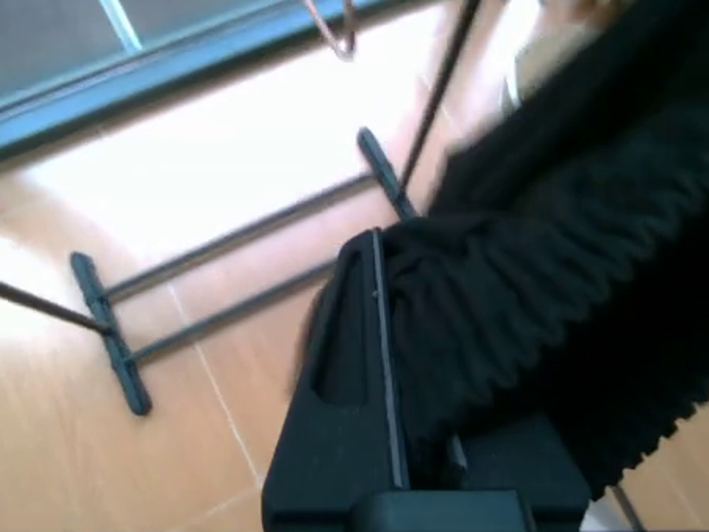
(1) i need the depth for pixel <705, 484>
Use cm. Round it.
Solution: 110 cm.
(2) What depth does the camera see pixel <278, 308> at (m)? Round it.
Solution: 1.16 m.
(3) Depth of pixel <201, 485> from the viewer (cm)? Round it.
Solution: 104 cm.
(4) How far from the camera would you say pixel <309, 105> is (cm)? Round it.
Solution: 123 cm.
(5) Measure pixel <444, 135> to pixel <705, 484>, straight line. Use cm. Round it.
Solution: 97 cm.
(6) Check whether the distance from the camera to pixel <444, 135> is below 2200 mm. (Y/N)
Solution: Y.
